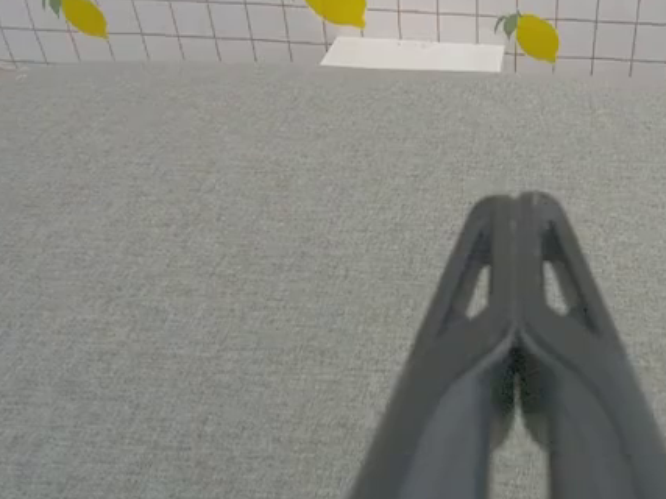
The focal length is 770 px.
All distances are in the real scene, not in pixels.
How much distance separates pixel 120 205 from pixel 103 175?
0.030 m

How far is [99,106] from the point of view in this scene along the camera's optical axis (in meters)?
0.445

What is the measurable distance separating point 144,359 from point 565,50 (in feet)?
2.558

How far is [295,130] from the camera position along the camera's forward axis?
15.47 inches

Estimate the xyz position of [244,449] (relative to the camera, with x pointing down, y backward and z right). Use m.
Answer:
(0.060, -0.248, -0.026)

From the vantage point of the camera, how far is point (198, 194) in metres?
0.357

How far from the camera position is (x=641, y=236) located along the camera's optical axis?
0.951ft

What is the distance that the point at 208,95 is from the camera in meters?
0.443

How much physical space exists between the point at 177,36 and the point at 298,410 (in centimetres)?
89.4

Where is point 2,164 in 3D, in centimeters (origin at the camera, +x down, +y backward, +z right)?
(-4.4, -40.9, -16.0)

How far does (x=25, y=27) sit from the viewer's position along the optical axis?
1.113 metres

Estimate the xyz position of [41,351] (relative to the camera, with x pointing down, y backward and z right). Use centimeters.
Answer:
(3.5, -29.6, -10.0)

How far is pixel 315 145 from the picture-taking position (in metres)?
0.377

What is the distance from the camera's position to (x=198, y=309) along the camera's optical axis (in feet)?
0.982

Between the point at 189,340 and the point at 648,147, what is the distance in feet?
0.727

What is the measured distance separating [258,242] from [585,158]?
6.03 inches

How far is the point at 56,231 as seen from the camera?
0.353 metres
